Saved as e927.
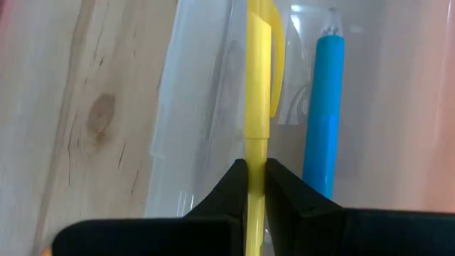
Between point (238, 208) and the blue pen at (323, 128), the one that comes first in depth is point (238, 208).
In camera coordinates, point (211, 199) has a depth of 2.6 in.
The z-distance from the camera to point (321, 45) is 4.3 in.
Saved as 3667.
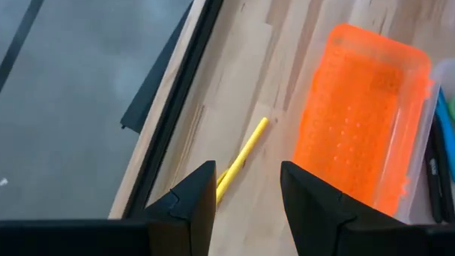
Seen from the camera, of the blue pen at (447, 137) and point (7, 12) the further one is point (7, 12).
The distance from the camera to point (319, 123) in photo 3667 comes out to 13.0 in.
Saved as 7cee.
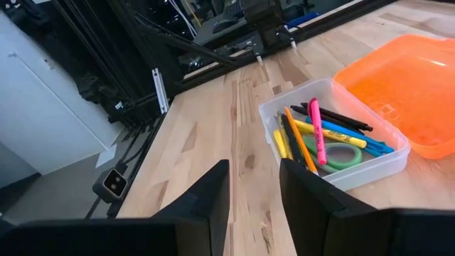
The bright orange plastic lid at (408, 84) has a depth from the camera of 13.1 in.
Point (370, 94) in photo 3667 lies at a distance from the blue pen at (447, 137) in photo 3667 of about 4.1 in.
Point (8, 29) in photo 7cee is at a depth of 97.9 in.
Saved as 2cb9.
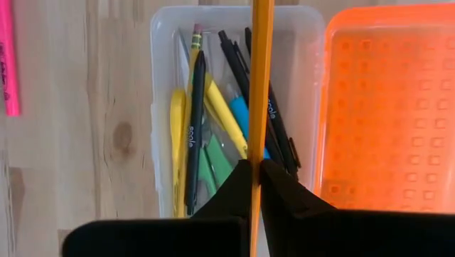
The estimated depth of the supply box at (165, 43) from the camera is 7.7 in.
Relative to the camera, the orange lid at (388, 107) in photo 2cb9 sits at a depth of 8.3 in.
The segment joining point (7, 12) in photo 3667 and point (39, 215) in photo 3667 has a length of 51.0 in.
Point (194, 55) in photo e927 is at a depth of 5.2 in.
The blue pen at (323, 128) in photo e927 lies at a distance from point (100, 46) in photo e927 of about 5.6 in.
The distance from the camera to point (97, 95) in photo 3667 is 55.5 in.
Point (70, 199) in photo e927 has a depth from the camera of 5.5 in.
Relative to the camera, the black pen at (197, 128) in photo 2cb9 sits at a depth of 7.9 in.
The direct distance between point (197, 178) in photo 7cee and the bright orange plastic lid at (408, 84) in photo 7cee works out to 13.9 in.
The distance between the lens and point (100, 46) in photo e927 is 5.7 in.
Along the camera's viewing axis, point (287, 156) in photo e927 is 4.7 in out.
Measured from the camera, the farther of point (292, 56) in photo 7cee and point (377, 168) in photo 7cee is point (292, 56) in photo 7cee.
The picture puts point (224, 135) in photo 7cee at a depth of 17.8 in.
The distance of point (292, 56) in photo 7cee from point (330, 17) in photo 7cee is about 8.2 in.
